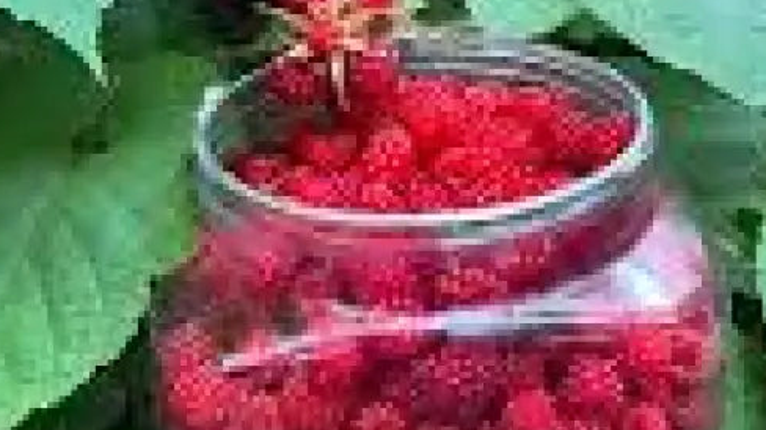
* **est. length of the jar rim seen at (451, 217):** 0.09 meters
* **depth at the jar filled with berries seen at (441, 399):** 0.78 meters
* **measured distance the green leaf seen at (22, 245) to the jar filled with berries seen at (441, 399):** 0.10 meters
